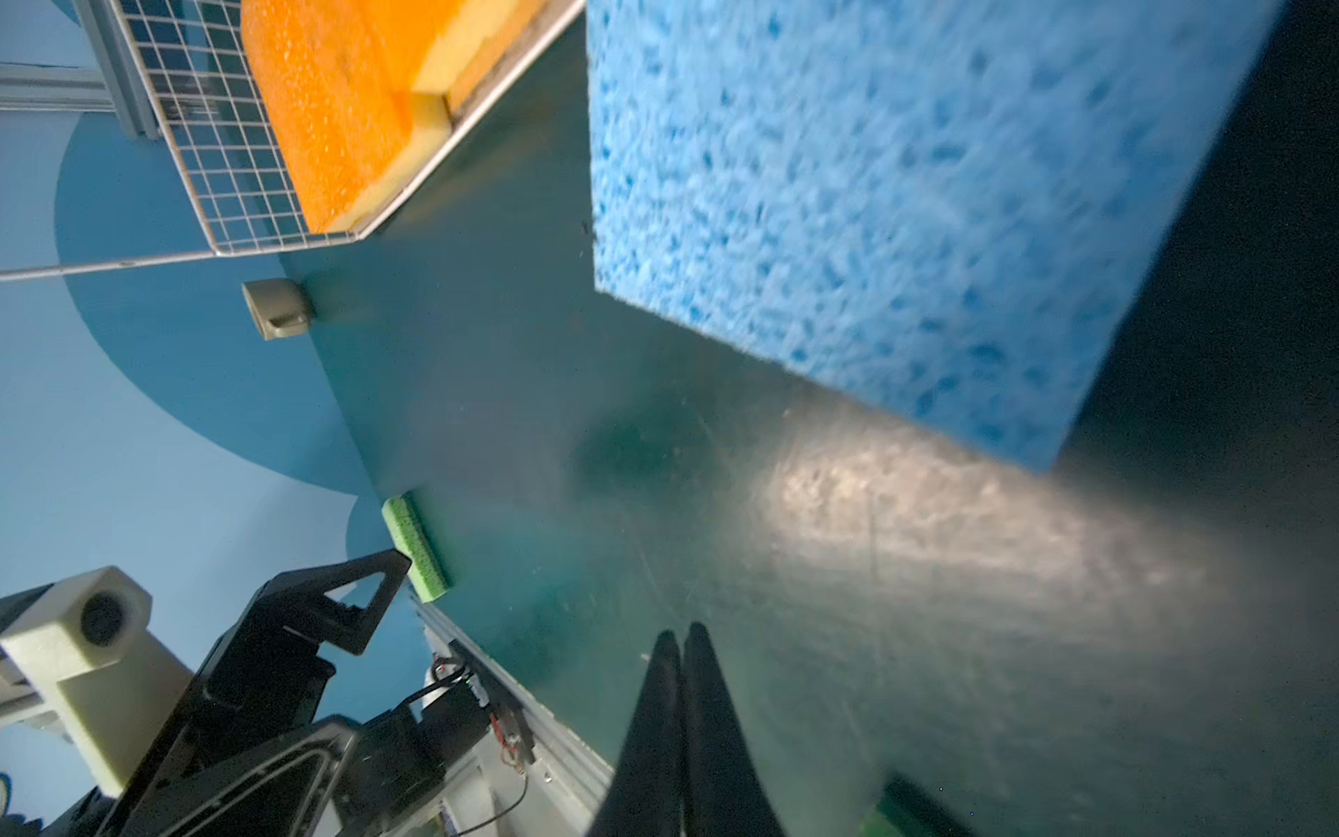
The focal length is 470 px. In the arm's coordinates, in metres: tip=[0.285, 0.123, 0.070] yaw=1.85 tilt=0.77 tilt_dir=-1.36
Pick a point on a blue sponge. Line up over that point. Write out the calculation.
Blue sponge: pixel (890, 187)
Where the gripper would land: (819, 498)
Error right in the image ~ 0.012 m
Error up in the image ~ 0.080 m
Image right, in the arm's axes = (cos(yaw), sin(yaw)) = (cos(1.85), sin(1.85)) = (-0.276, 0.961)
Image up, in the arm's axes = (-sin(yaw), cos(yaw)) = (-0.961, -0.276)
Move = error right * image right + error up * image up = 0.012 * (-0.276, 0.961) + 0.080 * (-0.961, -0.276) = (-0.080, -0.011) m
Target = tip + move = (0.285, 0.123) + (-0.080, -0.011) = (0.205, 0.112) m
Length of the move = sqrt((-0.080)**2 + (-0.011)**2) = 0.081 m
Lined up before moving (within 0.02 m)? 0.081 >= 0.02, so no
